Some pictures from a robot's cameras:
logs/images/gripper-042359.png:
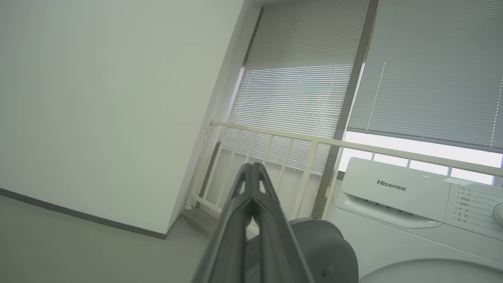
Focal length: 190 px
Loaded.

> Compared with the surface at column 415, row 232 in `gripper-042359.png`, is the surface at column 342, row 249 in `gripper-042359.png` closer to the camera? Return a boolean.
True
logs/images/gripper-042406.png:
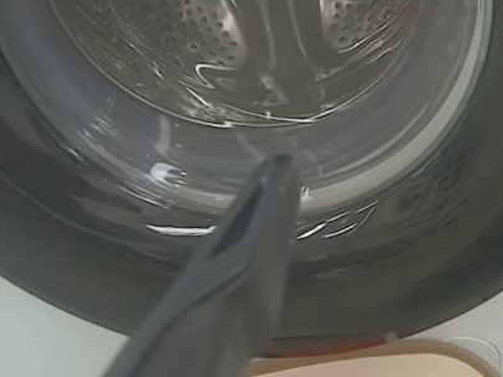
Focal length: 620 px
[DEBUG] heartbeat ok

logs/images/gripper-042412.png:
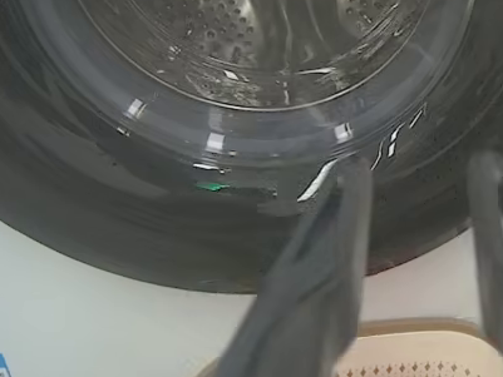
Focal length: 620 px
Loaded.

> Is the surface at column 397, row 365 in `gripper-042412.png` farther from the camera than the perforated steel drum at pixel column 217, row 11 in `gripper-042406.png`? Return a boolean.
True
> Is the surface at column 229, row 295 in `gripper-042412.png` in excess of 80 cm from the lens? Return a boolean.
False
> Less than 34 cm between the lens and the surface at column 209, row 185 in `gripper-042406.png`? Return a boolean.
False
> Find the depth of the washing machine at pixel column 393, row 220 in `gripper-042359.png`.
Approximately 36.4 cm.
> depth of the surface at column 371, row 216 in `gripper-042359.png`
Approximately 38.4 cm.
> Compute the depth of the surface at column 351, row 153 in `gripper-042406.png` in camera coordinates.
Approximately 45.2 cm.
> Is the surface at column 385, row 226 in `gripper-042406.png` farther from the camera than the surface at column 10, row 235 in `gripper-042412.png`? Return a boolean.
False
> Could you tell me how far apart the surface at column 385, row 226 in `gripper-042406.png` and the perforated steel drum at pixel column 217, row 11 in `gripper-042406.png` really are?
Approximately 19.5 cm.
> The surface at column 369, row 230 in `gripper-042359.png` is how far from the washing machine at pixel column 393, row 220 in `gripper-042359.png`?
Approximately 5.0 cm.
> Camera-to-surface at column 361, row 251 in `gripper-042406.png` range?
Approximately 44.5 cm.
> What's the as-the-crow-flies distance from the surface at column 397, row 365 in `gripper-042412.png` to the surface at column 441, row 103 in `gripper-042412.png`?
Approximately 26.3 cm.
